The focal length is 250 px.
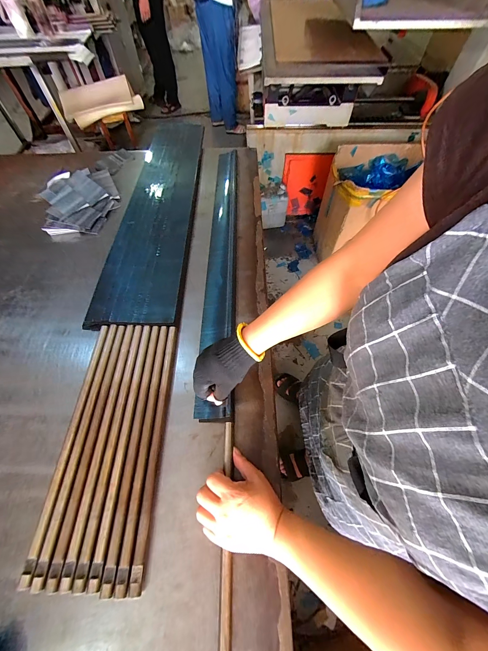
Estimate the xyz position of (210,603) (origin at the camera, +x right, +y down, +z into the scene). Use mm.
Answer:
(-43, 357, 314)

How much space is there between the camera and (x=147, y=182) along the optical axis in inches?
32.25

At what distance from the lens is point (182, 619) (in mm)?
308

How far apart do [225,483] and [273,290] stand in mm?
1313

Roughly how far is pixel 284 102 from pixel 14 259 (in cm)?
149.3

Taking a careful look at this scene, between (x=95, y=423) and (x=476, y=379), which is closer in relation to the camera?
(x=476, y=379)

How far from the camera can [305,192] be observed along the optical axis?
1772mm

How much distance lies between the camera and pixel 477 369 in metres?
0.15

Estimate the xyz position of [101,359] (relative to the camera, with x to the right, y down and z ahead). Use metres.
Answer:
(-0.275, 0.066, 0.481)

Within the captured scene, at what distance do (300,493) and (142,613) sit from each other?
0.83 m

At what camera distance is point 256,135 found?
152.4 cm

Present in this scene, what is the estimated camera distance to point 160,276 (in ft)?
1.91

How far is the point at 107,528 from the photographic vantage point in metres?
0.34

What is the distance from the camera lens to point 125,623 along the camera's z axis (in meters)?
0.31

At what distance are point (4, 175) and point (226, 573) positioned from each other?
1.25 meters

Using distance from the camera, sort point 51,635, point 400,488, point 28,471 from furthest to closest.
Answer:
point 28,471
point 51,635
point 400,488

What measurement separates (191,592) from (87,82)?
2940 millimetres

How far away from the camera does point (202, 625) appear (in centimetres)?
30.4

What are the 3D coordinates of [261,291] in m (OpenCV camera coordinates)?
(0.039, -0.076, 0.575)

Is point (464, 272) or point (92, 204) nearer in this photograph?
point (464, 272)

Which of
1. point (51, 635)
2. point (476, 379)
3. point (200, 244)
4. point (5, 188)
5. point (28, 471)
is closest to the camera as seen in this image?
point (476, 379)

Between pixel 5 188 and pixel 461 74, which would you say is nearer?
pixel 5 188

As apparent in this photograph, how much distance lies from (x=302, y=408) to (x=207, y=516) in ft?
1.32
